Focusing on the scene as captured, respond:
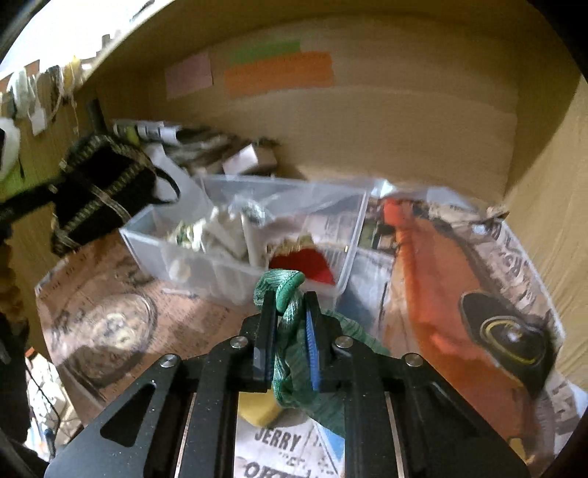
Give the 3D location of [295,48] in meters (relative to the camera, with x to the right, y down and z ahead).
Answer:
(0.011, -0.314, 0.264)

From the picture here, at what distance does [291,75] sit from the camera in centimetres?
30.0

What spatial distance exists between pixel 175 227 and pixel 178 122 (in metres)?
0.32

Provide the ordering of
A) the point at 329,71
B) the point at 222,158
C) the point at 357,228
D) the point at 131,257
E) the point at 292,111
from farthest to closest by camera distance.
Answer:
the point at 222,158, the point at 292,111, the point at 131,257, the point at 329,71, the point at 357,228

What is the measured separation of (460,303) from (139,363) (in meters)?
0.33

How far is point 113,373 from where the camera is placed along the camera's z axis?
0.479 ft

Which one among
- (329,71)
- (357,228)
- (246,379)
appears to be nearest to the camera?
(246,379)

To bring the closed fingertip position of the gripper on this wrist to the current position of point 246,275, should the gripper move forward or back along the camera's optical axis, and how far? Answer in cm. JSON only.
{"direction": "forward", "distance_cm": 3.1}

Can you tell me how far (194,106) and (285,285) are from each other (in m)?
0.47

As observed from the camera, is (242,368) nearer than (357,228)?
Yes

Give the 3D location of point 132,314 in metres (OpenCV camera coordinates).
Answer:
(-0.185, 0.084, 0.213)

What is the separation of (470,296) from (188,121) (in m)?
0.60

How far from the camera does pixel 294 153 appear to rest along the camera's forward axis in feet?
1.28

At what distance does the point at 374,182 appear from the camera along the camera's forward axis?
1.173 ft

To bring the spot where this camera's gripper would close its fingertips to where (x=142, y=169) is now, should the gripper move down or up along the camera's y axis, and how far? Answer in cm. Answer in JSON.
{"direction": "up", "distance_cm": 9.6}

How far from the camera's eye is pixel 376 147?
0.32 meters

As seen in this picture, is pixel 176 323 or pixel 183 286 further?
pixel 183 286

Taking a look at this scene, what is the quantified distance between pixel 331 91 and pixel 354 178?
6.12 inches

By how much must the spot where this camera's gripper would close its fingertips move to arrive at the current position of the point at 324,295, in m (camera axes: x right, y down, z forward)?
(0.022, -0.004, 0.013)

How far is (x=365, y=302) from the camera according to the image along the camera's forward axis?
0.699 feet

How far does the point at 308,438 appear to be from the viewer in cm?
11.2

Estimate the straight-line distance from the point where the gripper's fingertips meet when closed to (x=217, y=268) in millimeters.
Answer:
74

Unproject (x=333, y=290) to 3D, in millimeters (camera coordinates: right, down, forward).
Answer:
(28, 29, 139)

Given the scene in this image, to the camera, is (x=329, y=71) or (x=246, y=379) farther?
(x=329, y=71)

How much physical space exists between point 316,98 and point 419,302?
32.8 centimetres

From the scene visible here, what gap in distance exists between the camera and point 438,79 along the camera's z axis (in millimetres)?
209

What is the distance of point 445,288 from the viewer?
20.7 centimetres
